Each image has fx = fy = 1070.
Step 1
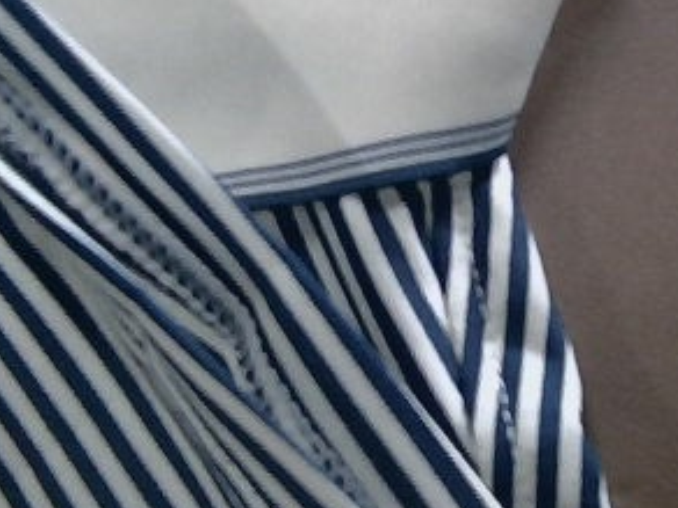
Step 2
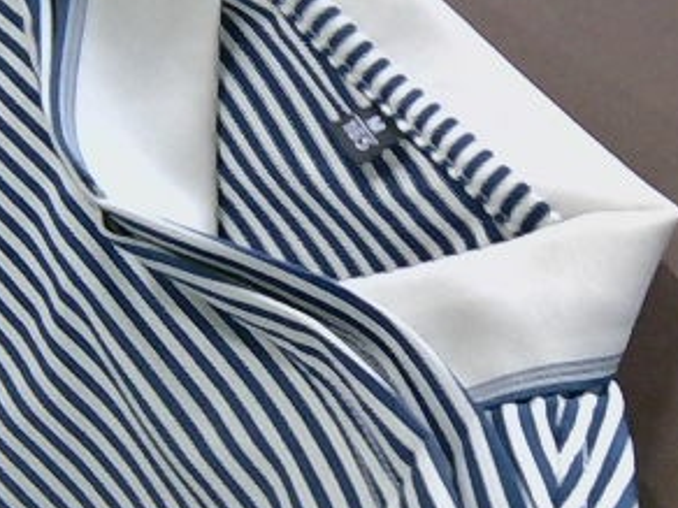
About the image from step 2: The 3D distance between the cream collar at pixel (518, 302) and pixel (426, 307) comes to 2.1 centimeters.
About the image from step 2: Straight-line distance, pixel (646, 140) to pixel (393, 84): 6.4 centimeters.
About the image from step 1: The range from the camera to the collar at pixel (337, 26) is 16.4 centimeters.
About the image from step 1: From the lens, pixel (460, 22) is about 16.1 centimeters away.
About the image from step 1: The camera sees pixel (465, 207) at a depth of 16.1 centimeters.
